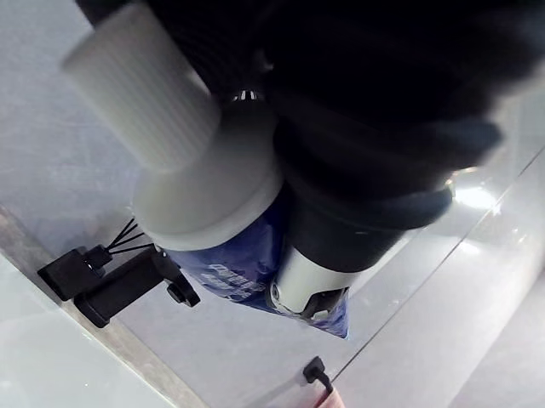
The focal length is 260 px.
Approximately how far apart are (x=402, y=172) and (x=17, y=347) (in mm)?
303

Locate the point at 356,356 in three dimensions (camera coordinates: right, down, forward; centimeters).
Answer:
(18.6, 35.2, 62.6)

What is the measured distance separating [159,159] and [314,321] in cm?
9.3

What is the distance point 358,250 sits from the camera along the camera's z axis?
76 millimetres

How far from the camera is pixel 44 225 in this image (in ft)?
0.947

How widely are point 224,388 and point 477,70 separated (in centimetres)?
54.4

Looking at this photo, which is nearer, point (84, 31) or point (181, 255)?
point (181, 255)

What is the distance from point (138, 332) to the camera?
361 millimetres

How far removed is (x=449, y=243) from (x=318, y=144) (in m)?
0.902

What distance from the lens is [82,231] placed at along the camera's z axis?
31.0cm

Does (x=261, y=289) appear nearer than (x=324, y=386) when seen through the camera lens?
Yes

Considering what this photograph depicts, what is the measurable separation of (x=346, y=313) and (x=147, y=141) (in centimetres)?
11.3

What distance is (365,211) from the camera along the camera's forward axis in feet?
0.215

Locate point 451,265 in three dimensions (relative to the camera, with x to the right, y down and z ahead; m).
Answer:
(0.537, 0.170, 0.808)

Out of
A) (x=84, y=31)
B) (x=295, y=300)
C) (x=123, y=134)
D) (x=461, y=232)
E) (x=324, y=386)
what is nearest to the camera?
(x=123, y=134)

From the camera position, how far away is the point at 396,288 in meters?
0.684

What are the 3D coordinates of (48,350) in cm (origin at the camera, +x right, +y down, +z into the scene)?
(-19.7, 11.9, 21.9)

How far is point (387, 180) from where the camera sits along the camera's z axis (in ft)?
0.205

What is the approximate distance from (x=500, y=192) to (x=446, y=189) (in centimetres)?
112.7

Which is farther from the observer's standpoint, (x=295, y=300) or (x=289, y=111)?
(x=295, y=300)

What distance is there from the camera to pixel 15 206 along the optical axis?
0.273 meters

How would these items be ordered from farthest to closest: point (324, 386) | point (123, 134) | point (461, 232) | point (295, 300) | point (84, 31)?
point (461, 232) → point (324, 386) → point (84, 31) → point (295, 300) → point (123, 134)

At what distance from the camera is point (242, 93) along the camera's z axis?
0.229ft
